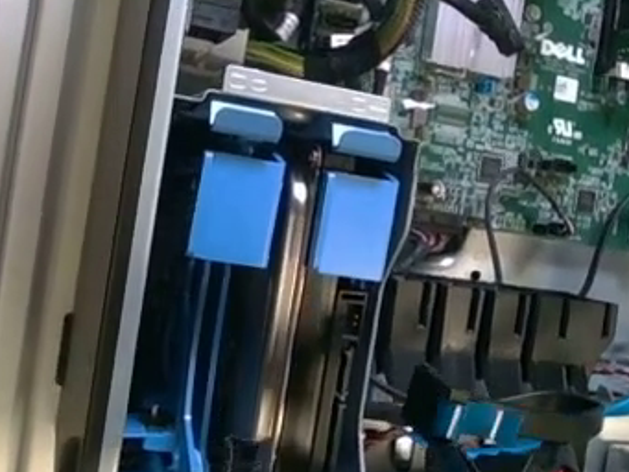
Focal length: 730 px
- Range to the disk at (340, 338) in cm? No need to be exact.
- 20 cm
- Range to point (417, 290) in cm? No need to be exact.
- 27 cm
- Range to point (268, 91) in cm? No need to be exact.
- 18 cm
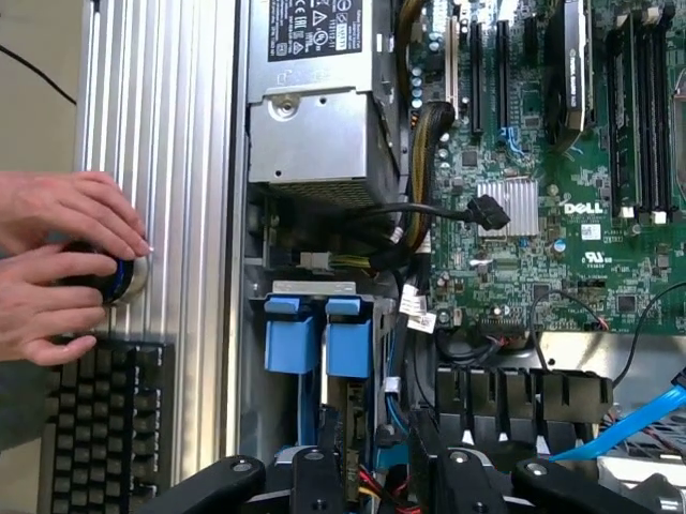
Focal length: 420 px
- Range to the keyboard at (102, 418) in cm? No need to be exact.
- 38 cm
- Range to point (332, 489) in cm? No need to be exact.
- 8 cm
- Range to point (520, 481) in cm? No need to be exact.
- 9 cm
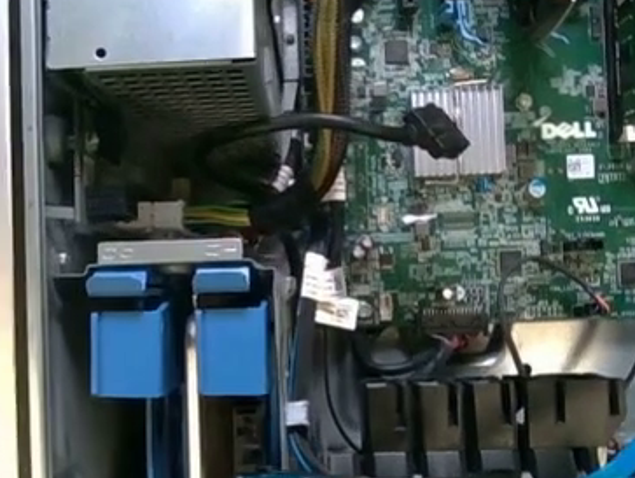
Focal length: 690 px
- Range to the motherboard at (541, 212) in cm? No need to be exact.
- 35 cm
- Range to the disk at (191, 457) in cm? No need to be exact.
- 21 cm
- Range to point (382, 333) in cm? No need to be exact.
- 35 cm
